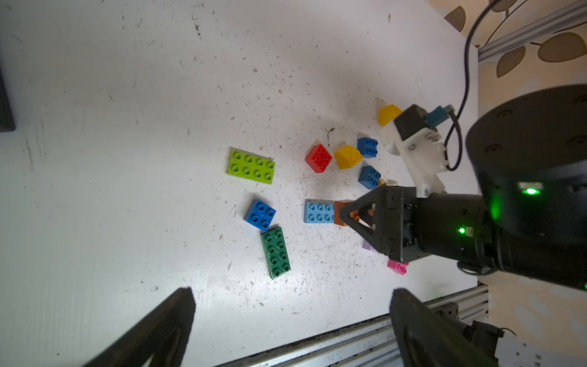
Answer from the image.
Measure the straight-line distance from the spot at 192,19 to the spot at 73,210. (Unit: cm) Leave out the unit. 24.8
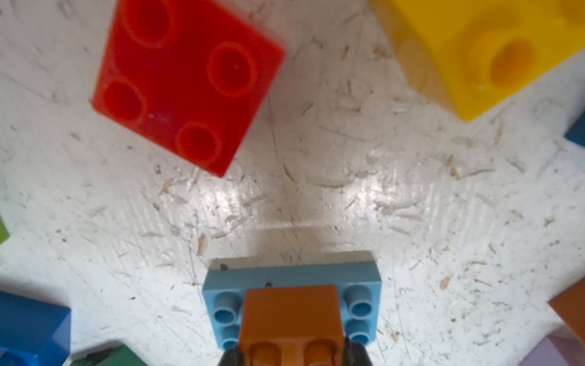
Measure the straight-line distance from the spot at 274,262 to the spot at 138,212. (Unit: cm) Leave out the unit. 5.0
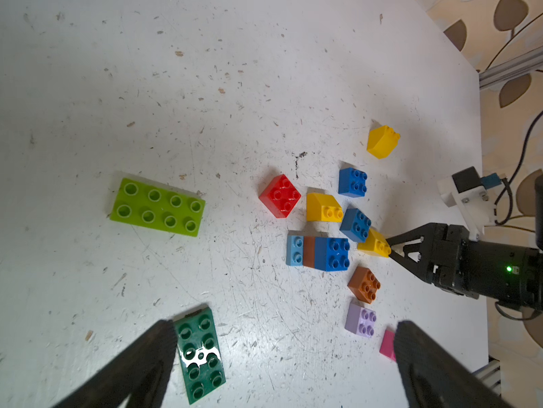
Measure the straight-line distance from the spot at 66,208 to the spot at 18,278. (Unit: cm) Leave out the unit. 4.8
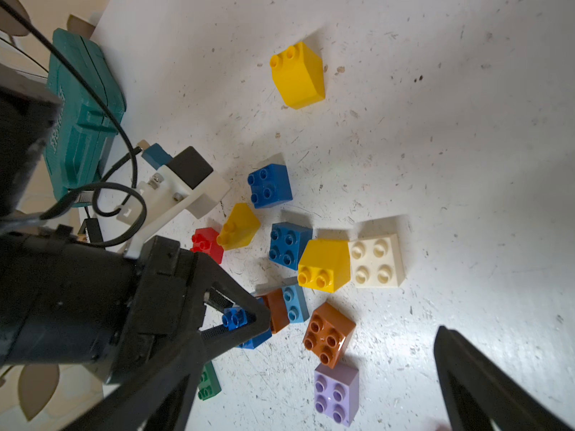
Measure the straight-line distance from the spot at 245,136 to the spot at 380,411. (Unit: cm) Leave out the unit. 26.3
